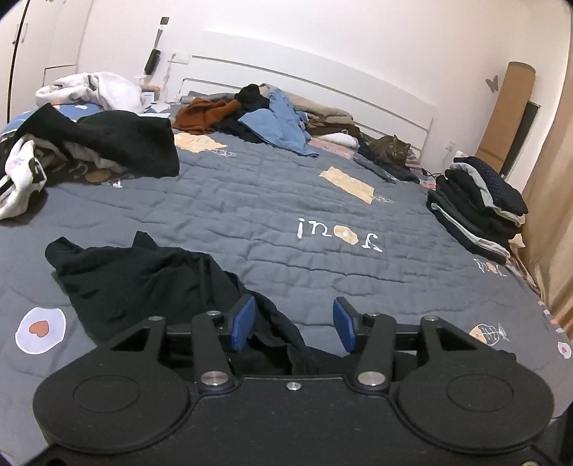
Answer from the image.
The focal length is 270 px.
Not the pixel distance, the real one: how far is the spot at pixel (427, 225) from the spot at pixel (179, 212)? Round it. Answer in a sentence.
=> The 3D distance between the spot at pixel (427, 225) and the spot at pixel (179, 212) comes to 73 cm.
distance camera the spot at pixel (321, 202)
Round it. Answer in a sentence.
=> Along the camera's viewing axis, the spot at pixel (321, 202) is 66 cm out.
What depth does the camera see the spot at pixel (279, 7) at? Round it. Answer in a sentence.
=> The photo places the spot at pixel (279, 7) at a depth of 126 cm.
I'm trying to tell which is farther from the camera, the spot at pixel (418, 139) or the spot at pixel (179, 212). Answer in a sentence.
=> Of the spot at pixel (418, 139) and the spot at pixel (179, 212), the more remote from the camera is the spot at pixel (418, 139).
